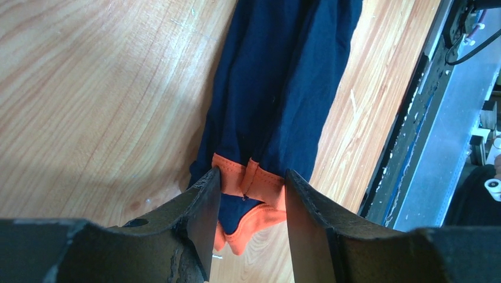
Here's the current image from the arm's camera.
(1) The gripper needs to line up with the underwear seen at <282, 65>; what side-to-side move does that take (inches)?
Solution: right 0.7
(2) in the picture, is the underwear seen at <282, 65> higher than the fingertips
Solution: yes
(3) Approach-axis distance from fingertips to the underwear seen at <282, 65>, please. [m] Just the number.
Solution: 0.050
